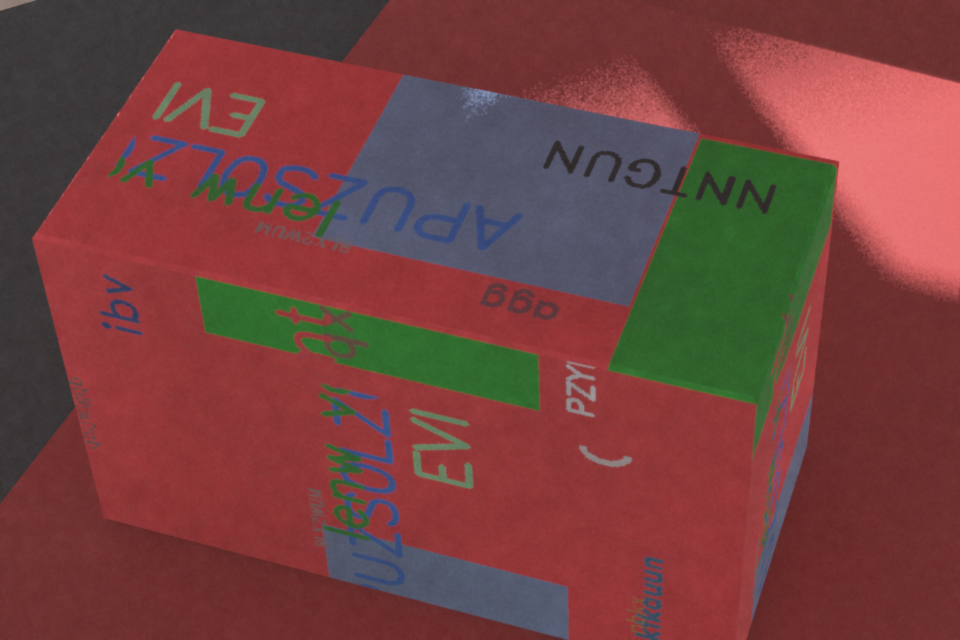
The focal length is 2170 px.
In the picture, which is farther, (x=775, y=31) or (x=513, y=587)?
(x=513, y=587)

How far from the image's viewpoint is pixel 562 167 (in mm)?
379

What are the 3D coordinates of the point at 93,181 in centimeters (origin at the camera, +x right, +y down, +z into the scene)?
(-6.8, -2.4, 38.1)

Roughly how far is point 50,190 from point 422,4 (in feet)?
0.336

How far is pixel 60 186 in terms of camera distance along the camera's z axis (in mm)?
518

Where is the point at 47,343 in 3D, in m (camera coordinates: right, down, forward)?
(-0.096, 0.005, 0.482)

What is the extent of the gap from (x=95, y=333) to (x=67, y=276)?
0.014 m

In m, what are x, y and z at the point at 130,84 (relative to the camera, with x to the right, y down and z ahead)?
(-0.088, -0.059, 0.543)

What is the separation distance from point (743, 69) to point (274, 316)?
19.0 centimetres

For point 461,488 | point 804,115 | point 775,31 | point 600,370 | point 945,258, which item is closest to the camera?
point 775,31

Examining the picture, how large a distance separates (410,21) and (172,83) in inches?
5.68

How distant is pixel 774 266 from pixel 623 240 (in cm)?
2.6

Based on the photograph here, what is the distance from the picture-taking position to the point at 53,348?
48.1cm

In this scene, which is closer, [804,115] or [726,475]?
[726,475]

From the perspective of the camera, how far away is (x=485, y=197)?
37.5 cm

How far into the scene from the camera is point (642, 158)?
0.380m

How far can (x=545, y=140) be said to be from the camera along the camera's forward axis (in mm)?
384

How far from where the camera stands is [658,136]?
0.384 meters

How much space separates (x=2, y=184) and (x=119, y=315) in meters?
0.151

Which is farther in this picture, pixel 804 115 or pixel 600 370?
pixel 804 115

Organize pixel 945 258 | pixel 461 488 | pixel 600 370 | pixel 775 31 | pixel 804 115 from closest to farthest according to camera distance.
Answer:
pixel 775 31, pixel 600 370, pixel 461 488, pixel 945 258, pixel 804 115

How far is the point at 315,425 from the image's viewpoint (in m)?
0.384

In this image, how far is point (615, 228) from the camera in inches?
14.51
